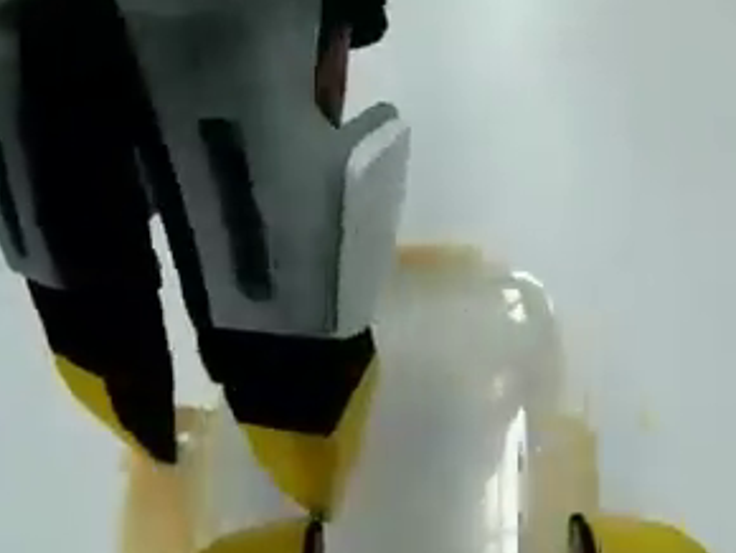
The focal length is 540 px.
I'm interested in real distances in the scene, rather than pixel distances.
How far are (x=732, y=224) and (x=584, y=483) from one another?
0.515 ft

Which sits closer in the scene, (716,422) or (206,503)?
(716,422)

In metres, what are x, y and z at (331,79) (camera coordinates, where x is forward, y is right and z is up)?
(0.070, -0.006, 0.027)

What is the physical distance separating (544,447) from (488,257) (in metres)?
0.097

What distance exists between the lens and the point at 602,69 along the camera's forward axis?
1.031 feet

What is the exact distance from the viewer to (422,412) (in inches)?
8.77

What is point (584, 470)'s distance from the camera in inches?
7.55

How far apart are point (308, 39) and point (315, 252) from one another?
0.091ft

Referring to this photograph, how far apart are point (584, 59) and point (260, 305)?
1.080 feet

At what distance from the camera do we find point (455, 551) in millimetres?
188

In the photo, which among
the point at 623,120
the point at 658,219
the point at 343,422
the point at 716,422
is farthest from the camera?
the point at 623,120

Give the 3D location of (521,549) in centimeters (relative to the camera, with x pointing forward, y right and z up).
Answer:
(18.2, 5.6, -10.5)

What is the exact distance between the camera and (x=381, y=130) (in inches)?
2.81

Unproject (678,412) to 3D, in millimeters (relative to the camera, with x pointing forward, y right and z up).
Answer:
(193, 128, -58)

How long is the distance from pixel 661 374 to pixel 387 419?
0.394 ft

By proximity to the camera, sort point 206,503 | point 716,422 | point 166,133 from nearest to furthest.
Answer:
point 166,133 → point 716,422 → point 206,503

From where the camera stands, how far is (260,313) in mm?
81

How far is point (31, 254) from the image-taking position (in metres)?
0.102

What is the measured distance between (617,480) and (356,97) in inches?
10.98

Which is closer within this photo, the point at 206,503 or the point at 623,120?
the point at 206,503

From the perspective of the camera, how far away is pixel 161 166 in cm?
7.3

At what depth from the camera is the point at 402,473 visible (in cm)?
21.0

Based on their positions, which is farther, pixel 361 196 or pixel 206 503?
pixel 206 503
